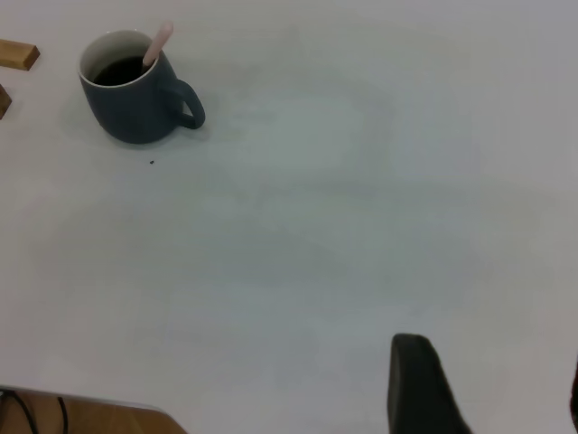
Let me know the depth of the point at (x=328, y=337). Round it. Roughly 43 cm.
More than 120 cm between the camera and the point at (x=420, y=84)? no
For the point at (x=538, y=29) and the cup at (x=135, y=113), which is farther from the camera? The point at (x=538, y=29), I'd say.
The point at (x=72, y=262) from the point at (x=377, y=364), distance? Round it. Somewhere around 27 cm.
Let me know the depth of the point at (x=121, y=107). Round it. Estimated at 47 cm.
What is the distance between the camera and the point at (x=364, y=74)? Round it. It's roughly 56 cm from the lens.
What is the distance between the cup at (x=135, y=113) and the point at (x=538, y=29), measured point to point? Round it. Around 42 cm.
